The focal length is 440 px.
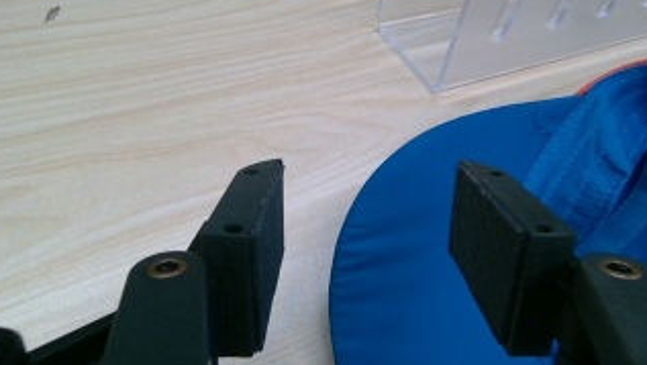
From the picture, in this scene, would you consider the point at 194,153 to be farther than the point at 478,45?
No

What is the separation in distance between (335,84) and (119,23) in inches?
4.99

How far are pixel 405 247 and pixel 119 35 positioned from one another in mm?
196

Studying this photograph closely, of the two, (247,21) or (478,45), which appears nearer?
(478,45)

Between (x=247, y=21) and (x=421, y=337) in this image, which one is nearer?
(x=421, y=337)

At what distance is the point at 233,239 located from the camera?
0.253 ft

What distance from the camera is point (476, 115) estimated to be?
158 mm

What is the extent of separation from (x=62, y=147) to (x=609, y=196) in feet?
0.720

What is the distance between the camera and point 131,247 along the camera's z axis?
0.549ft

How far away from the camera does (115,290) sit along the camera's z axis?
0.157m

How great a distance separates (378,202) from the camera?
0.494ft

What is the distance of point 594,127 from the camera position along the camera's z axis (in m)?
0.165

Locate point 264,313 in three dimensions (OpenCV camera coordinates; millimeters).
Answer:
(-11, 25, 85)

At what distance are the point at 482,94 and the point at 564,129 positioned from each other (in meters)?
0.078

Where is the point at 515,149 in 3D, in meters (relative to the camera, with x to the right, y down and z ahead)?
(0.072, -0.012, 0.164)

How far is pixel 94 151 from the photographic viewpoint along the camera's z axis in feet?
0.640

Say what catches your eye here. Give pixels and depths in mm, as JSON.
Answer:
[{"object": "blue brim", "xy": [419, 300], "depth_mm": 152}]

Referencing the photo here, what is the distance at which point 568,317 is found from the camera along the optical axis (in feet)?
0.234
